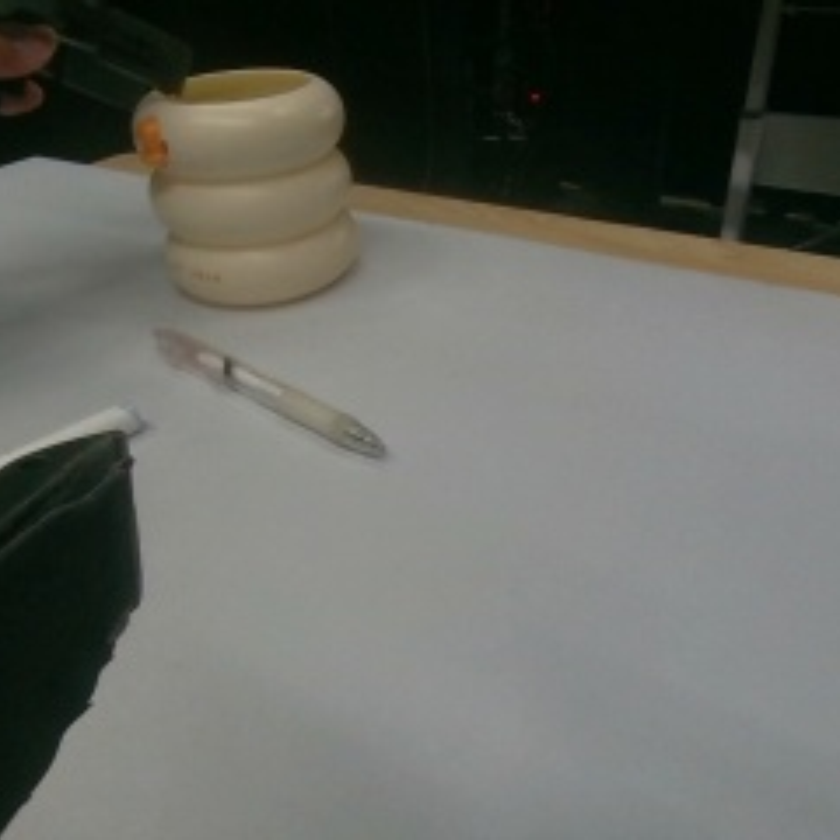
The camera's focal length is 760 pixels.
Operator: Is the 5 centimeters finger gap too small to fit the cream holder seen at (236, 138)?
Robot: Yes.
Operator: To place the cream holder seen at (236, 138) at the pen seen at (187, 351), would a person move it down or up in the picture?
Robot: Down.
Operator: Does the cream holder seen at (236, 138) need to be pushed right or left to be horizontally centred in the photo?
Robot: Right.
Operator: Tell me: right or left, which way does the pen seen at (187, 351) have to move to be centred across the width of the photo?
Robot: Right.
